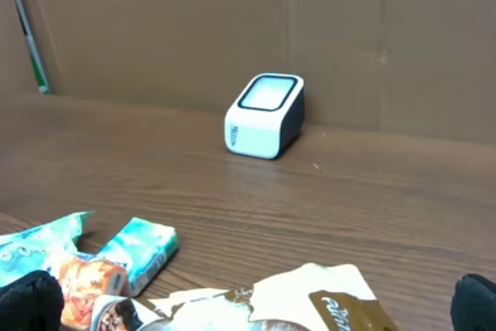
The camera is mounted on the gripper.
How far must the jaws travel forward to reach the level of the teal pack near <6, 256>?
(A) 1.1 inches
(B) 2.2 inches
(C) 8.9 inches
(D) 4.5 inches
C
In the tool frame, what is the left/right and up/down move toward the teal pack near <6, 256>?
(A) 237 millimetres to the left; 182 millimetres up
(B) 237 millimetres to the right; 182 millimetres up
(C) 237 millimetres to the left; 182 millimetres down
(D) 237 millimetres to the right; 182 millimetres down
C
